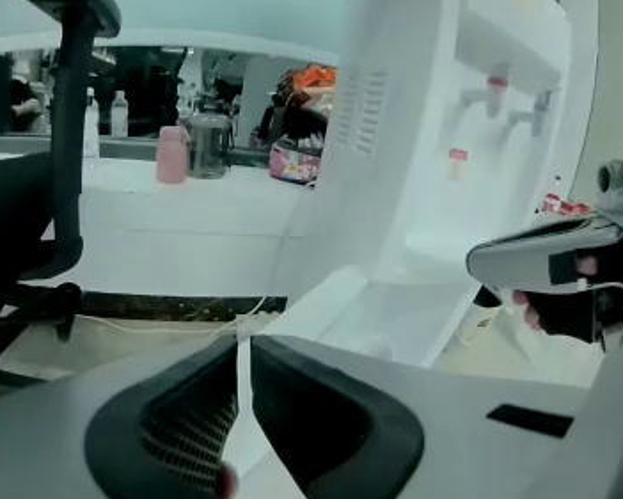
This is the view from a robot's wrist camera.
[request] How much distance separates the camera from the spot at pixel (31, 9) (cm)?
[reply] I'd say 30.6 cm.
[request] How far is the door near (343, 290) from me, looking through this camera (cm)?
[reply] That's 34.9 cm.
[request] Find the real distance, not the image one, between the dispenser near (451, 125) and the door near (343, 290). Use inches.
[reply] Around 9.7 in.
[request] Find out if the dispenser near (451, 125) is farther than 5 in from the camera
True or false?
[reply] true
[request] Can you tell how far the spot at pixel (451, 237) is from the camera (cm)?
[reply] Around 40.5 cm.
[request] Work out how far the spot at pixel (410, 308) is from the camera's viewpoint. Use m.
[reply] The depth is 0.625 m.
